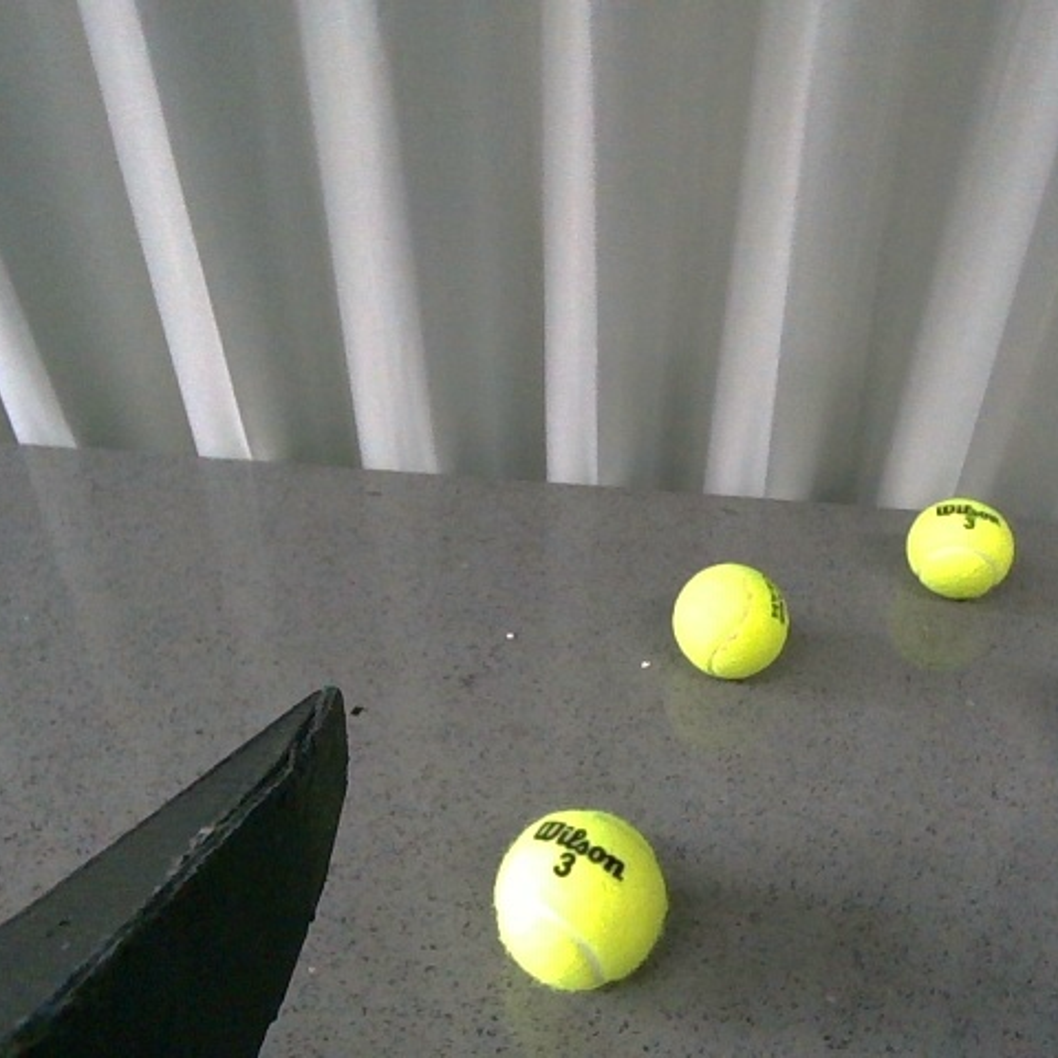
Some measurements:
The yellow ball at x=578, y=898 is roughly 6.6 cm across.
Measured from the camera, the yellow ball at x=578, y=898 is 32.0 cm away.
